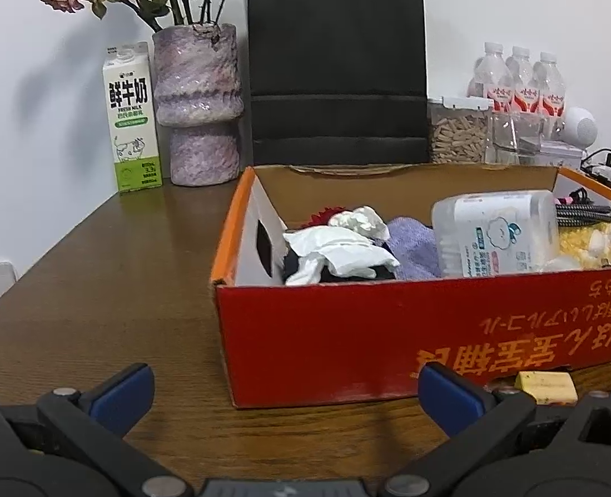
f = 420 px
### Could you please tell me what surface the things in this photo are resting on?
A brown wooden tabletop.

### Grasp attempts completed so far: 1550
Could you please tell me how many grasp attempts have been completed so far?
1550 grasp attempts.

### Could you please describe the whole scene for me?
An open red cardboard box with an orange edge sits on a brown wooden table, holding crumpled white tissues, a purplish cloth and a clear plastic tub lying on its side. Behind it are a green and white milk carton, a textured vase with flowers, a tall black panel and several clear bottles with red and white labels against a pale wall. Two gripper fingers with blue pads reach in from the bottom of the view.

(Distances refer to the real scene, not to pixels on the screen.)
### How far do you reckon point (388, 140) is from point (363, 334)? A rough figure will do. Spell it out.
Eighteen inches

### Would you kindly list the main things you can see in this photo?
There is an open red box holding crumpled white tissues and a clear plastic tub, along with a milk carton, a vase of flowers, some clear bottles, a container of brown pieces, a tall black panel and a small yellowish block.

